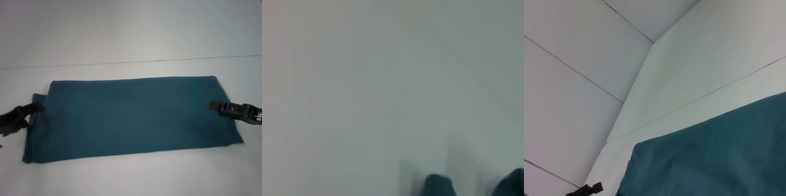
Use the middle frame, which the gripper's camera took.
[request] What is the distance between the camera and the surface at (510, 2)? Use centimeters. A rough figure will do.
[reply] Somewhere near 51 cm.
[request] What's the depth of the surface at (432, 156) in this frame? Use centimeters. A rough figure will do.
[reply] I'd estimate 28 cm.
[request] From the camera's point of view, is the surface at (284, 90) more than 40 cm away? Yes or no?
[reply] no
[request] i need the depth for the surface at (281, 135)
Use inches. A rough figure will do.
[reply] 8 in, roughly.
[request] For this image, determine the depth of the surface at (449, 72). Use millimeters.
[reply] About 348 mm.
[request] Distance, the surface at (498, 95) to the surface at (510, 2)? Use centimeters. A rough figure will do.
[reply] Straight line: 16 cm.
